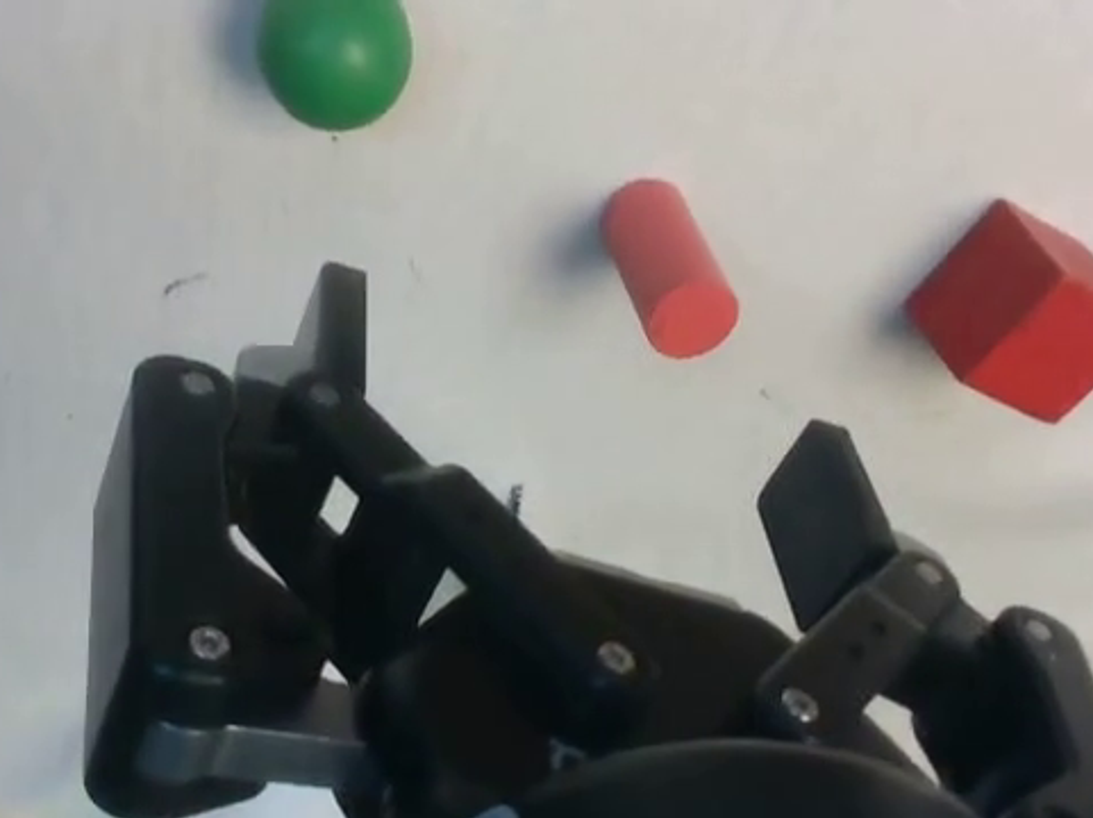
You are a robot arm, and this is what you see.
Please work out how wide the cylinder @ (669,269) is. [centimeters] About 2.7 centimeters.
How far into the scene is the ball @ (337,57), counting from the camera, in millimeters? 371 millimeters.
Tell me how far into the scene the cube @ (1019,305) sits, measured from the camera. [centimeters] Somewhere near 46.4 centimeters.
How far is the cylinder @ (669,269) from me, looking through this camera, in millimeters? The depth is 424 millimeters.
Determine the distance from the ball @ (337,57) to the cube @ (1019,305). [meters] 0.245 meters or so.
